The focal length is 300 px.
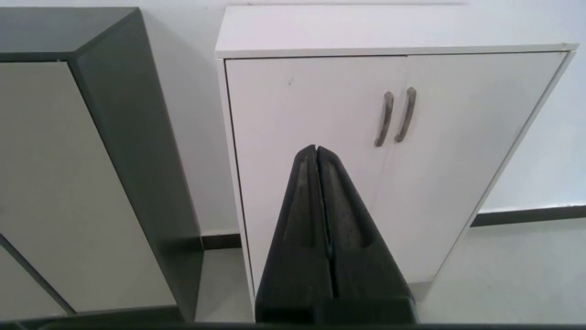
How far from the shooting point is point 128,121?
50.7cm

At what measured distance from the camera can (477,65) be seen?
0.428 m

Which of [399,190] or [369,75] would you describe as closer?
[369,75]

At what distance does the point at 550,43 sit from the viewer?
427mm

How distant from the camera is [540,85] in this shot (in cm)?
46.4

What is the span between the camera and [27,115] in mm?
399

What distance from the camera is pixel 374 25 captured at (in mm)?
480

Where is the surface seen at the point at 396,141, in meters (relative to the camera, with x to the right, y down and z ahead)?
(0.170, -0.047, 0.496)

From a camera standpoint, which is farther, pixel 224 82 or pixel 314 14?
pixel 314 14

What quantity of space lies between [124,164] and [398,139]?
44.7 cm

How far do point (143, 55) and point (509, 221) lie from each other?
1273 millimetres

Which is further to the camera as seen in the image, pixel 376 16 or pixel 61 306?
pixel 61 306

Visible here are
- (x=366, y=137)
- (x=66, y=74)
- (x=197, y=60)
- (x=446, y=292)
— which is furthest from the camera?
(x=446, y=292)

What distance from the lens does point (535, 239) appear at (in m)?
1.048

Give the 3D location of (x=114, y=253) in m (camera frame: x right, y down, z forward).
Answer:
(-0.355, 0.166, 0.594)

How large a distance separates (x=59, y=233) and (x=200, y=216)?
1.363ft

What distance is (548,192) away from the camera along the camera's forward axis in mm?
1056

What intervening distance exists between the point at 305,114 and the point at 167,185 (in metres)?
0.407

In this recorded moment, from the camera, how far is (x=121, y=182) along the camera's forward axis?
0.490 metres

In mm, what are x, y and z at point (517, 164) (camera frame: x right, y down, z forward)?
(712, -18, 944)

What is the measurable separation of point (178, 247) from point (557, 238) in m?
1.257

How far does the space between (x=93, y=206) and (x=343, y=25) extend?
0.517 metres

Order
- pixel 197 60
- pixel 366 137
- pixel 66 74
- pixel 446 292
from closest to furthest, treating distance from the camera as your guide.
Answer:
pixel 66 74, pixel 366 137, pixel 197 60, pixel 446 292
